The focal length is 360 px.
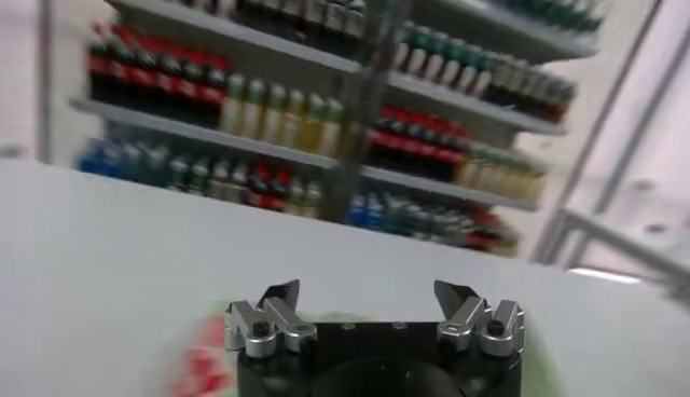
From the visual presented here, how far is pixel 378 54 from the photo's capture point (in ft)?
3.90

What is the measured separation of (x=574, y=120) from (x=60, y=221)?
1.93 m

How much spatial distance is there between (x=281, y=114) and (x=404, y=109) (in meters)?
0.61

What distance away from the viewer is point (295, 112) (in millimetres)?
1303

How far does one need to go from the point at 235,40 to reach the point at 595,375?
5.017 ft

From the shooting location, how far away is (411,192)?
1.73 m

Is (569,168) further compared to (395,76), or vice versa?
(569,168)

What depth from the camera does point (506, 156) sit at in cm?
151.9

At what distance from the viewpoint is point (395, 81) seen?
131.8cm

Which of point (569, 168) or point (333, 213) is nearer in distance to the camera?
point (333, 213)

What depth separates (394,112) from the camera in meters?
1.40

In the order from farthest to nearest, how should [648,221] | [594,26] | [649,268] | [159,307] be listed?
[648,221] > [594,26] > [649,268] > [159,307]

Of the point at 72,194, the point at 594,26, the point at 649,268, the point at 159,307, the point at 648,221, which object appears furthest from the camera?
the point at 648,221

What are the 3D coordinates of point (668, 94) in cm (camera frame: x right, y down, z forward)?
(206.4, -69.9, 224.7)

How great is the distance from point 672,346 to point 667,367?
0.273ft

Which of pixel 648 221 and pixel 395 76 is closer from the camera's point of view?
pixel 395 76

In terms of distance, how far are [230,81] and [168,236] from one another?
3.232 feet

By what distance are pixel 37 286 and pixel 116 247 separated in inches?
3.01

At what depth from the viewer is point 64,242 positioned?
0.33 m

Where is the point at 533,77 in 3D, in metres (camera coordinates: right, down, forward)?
(0.773, -0.522, 1.452)

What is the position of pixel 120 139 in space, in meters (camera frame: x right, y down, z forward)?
(-0.846, -0.242, 1.327)

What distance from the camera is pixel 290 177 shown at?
4.916 ft

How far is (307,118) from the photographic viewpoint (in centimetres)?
133.4
